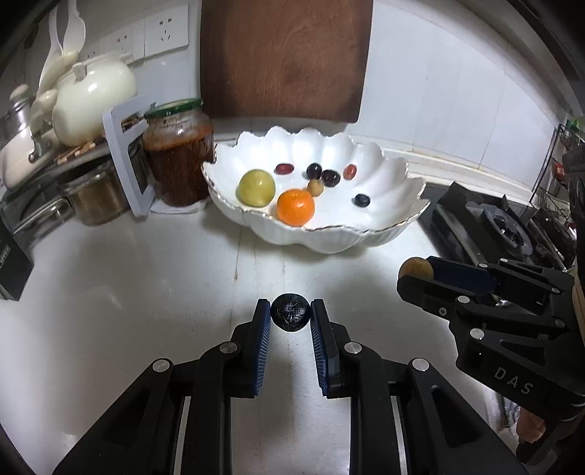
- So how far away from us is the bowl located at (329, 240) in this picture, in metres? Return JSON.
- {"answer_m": 0.19}
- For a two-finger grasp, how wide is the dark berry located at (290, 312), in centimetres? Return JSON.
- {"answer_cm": 2}
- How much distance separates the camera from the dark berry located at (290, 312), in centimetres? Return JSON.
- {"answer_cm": 12}
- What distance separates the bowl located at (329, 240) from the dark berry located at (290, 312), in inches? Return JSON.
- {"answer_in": 3}
